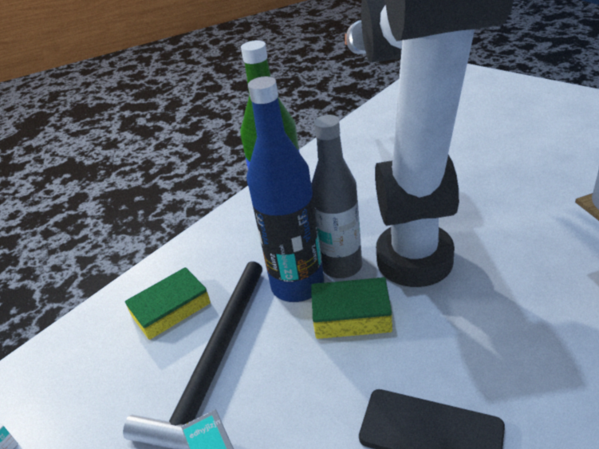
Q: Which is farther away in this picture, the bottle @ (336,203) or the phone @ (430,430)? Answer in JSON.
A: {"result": "bottle"}
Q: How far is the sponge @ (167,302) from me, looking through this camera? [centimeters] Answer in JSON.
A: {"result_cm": 74.0}
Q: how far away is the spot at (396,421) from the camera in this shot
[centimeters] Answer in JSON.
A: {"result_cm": 58.9}
